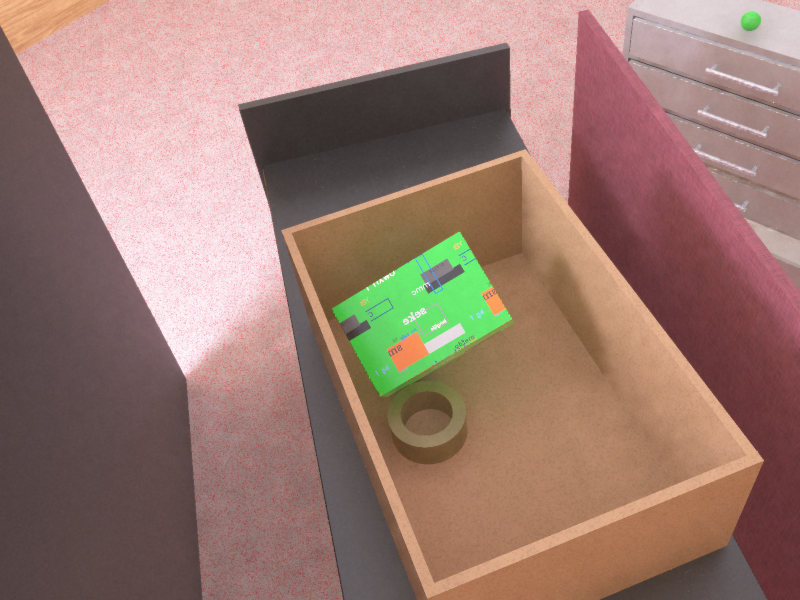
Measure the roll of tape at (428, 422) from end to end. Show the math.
Real size: about 12.1 cm
Edge pixels: (428, 381), (428, 463)
Apparent size = 463 - 381 = 82 px
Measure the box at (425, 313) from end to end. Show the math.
Real size: about 21.4 cm
Edge pixels: (357, 355), (486, 277)
Apparent size = sqrt((486 - 357)^2 + (355 - 277)^2) = 151 px
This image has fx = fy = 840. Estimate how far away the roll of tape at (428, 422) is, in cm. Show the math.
Distance = focal length * real size / apparent size = 840 * 12.1 / 82 = 124.0 cm
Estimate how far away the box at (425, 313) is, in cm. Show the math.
Distance = focal length * real size / apparent size = 840 * 21.4 / 151 = 119.0 cm
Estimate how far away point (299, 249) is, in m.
1.27
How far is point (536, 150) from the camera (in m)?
2.59
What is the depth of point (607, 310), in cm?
117.5
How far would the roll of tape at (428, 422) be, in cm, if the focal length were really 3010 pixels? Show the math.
Distance = focal length * real size / apparent size = 3010 * 12.1 / 82 = 444.2 cm
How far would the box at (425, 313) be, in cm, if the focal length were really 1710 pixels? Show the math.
Distance = focal length * real size / apparent size = 1710 * 21.4 / 151 = 242.3 cm
